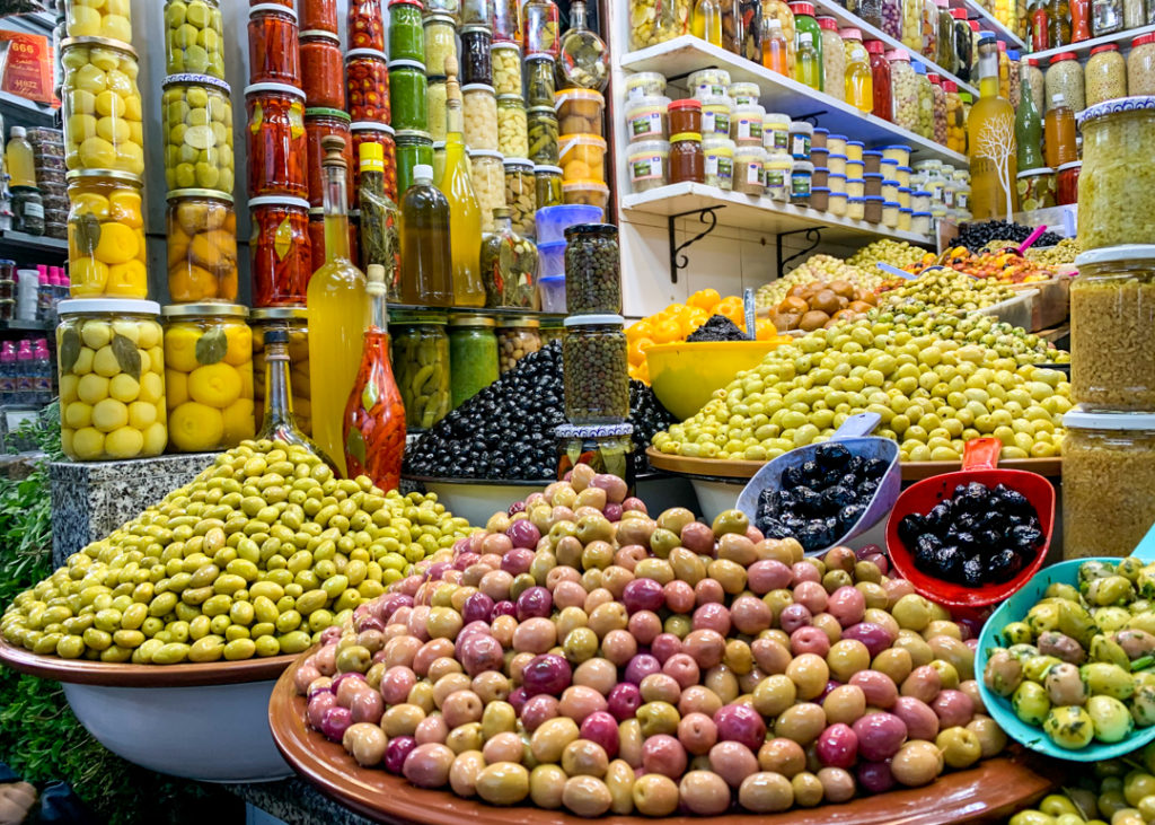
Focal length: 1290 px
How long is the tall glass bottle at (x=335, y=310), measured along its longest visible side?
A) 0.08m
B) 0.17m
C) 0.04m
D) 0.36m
D
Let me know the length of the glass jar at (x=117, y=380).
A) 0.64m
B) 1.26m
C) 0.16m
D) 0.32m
C
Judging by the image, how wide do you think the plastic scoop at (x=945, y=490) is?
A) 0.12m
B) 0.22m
A
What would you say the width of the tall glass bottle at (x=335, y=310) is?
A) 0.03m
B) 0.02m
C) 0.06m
C
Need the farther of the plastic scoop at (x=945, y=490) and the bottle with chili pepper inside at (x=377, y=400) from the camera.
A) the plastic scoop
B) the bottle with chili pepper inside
B
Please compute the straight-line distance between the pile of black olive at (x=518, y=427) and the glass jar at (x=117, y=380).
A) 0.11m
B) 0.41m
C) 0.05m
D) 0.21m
B
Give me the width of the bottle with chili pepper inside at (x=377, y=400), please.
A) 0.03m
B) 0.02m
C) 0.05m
C
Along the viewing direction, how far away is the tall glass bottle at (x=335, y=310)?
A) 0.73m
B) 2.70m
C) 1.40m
C
